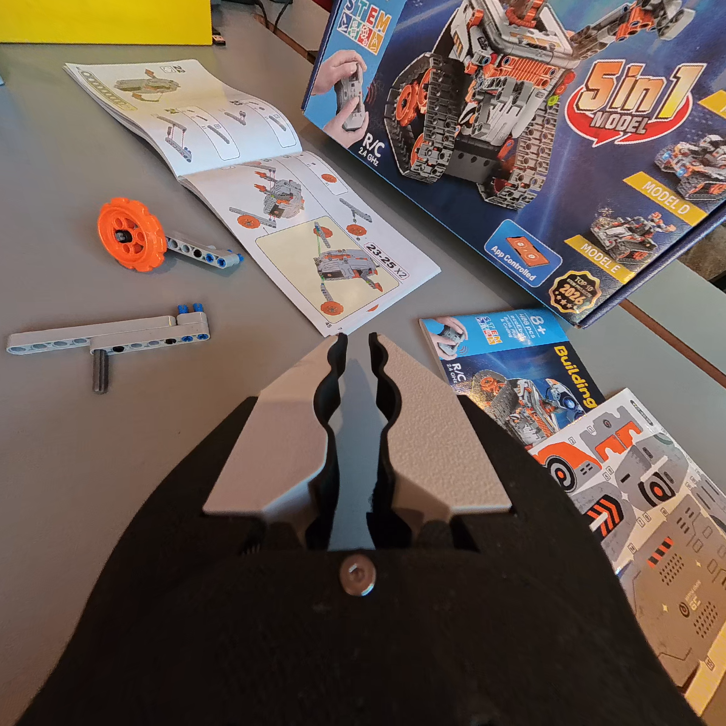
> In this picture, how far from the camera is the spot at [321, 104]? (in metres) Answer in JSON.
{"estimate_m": 0.280}
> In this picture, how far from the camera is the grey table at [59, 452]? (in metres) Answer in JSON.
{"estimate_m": 0.136}
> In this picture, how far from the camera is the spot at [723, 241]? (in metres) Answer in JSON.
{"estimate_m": 2.379}
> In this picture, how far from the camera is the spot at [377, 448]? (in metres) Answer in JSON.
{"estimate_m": 0.171}
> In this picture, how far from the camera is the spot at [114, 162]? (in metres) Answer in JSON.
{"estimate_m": 0.233}
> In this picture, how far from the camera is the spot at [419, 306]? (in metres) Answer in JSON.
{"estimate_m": 0.235}
